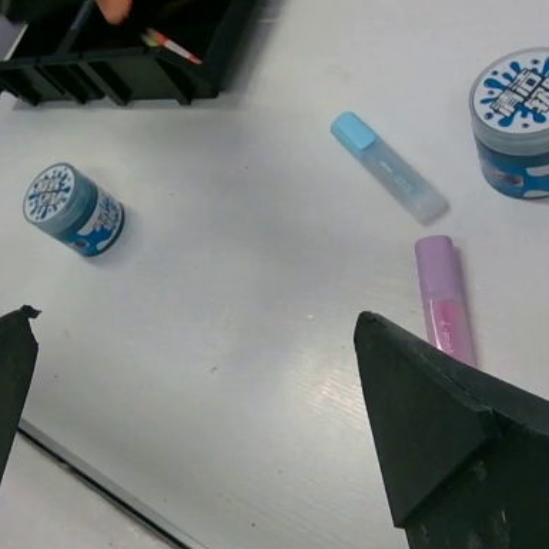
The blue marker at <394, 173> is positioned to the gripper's right.
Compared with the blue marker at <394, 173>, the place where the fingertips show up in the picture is lower.
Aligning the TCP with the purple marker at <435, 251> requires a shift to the right.
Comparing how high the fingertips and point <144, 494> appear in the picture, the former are higher.
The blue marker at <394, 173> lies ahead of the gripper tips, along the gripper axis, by 0.224 m.
